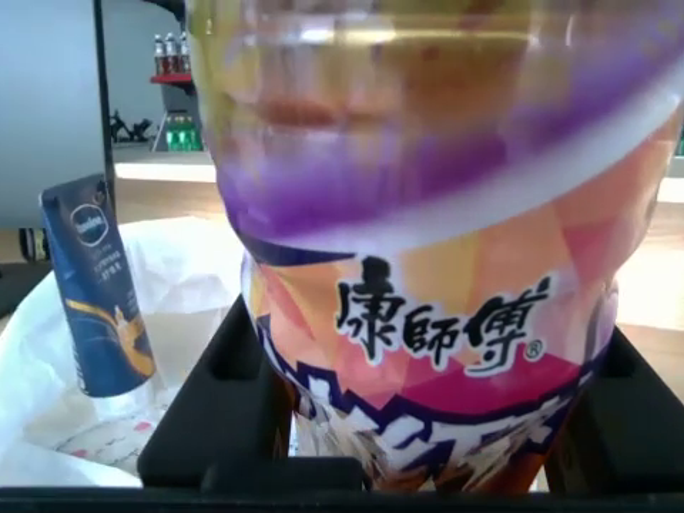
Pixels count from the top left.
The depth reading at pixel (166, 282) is 43.0 centimetres.
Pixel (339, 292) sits 6.3 centimetres from the camera.
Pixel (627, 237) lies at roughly 6.2 centimetres from the camera.
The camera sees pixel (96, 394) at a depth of 37.1 centimetres.
